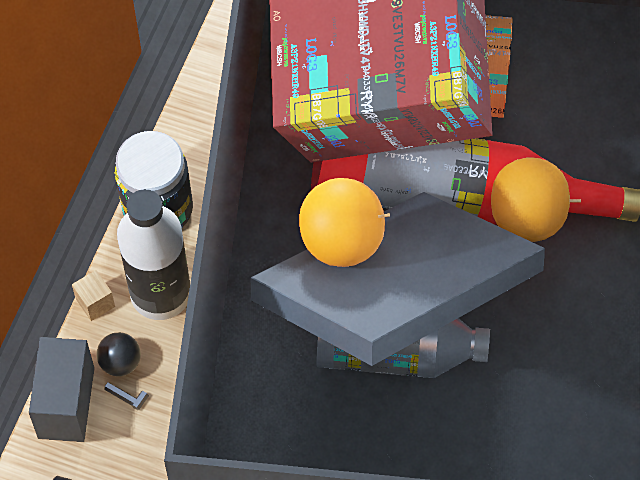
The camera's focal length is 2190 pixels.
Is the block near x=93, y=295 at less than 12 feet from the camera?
Yes
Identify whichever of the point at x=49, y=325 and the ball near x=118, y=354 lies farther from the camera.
The point at x=49, y=325
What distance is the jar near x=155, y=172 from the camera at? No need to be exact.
6 feet
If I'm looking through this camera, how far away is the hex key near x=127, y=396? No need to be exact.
6 feet
